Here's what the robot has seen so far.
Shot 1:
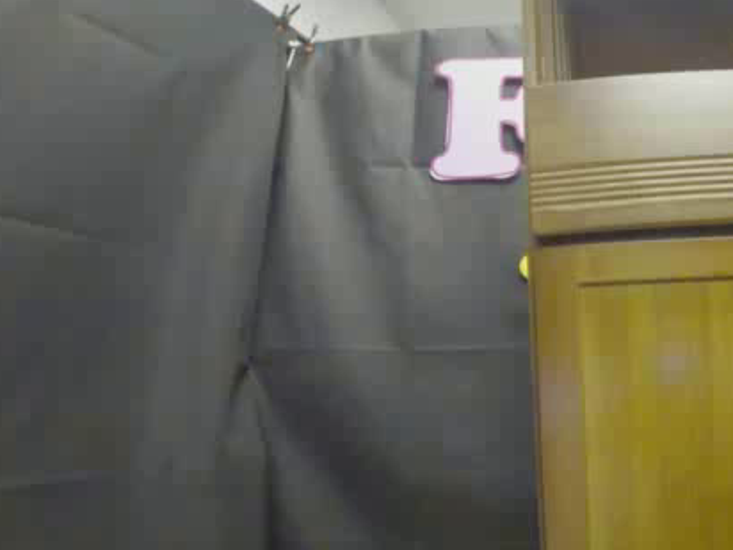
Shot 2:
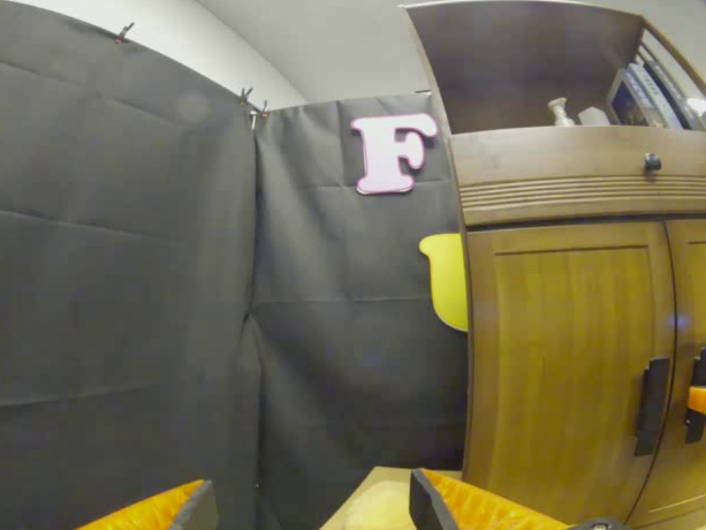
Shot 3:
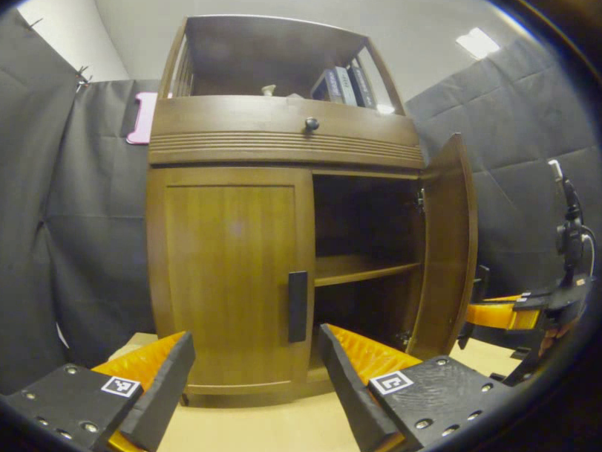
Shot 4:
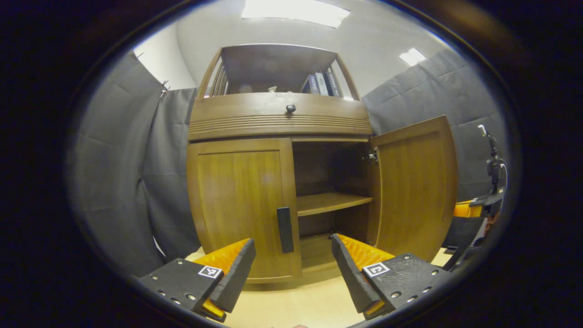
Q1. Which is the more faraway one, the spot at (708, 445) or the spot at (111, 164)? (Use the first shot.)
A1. The spot at (111, 164)

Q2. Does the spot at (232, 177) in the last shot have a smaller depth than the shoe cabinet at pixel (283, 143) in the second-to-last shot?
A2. Yes

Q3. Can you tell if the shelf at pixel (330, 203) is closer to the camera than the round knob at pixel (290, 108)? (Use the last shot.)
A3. No

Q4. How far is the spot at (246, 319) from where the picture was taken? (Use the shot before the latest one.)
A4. 40.7 cm

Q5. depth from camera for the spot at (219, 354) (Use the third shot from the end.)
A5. 97.6 cm

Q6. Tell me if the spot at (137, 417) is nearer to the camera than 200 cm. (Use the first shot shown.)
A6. Yes

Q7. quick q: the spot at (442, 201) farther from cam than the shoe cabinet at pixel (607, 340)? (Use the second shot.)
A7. Yes

